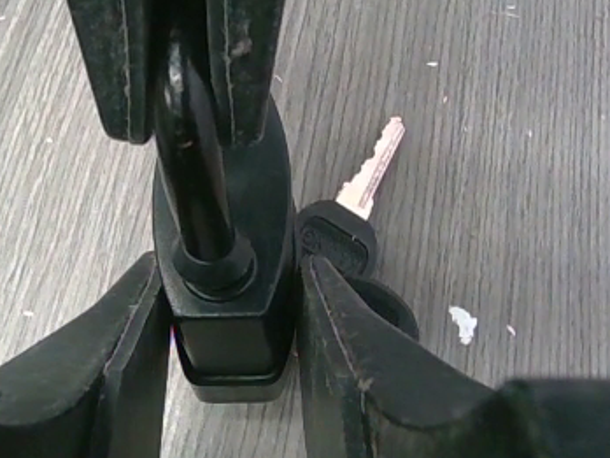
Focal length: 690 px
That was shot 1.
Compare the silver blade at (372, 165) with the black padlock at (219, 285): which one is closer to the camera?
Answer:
the black padlock
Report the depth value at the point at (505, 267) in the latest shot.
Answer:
roughly 200 mm
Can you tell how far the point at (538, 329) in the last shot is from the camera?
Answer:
roughly 195 mm
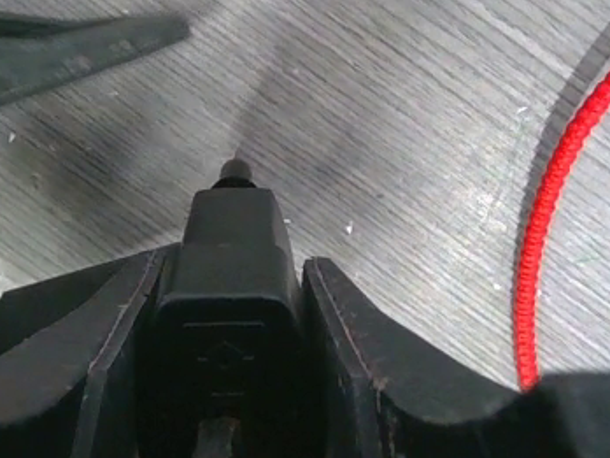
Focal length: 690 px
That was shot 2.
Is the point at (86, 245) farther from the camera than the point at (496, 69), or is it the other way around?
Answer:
the point at (86, 245)
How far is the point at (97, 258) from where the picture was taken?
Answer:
roughly 212 mm
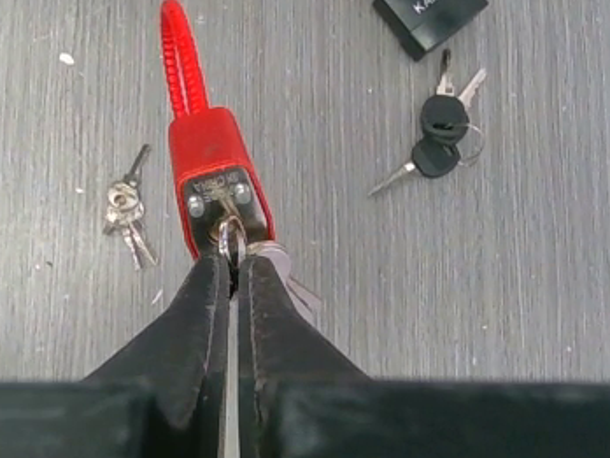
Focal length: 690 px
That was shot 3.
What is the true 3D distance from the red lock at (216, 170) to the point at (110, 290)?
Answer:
roughly 271 mm
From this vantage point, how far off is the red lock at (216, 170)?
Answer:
roughly 144 mm
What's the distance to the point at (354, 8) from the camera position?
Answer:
roughly 439 mm
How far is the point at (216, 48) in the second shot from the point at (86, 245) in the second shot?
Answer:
roughly 75 mm
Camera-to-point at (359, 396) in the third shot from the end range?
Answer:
roughly 76 mm
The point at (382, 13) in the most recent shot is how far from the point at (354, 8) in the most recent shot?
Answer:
roughly 19 mm
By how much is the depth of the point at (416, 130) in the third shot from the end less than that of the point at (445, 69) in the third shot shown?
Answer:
234 mm
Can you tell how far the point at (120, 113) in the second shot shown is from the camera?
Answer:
roughly 193 mm
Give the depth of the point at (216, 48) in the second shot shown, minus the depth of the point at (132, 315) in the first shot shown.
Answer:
79 mm
